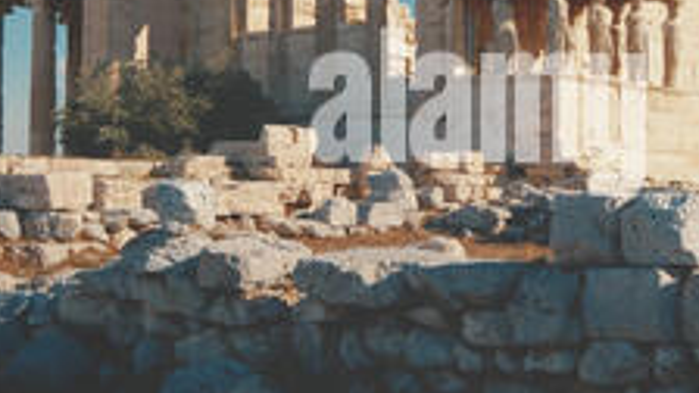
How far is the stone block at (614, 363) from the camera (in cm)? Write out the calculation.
Edges: (578, 365), (650, 365)
Physical span ~ 36.9 cm
Span in the image = 650 - 578 = 72 px
Focal length ~ 1100 px
Depth = focal length * physical span / span in the image = 1100 * 36.9 / 72 = 563.8 cm
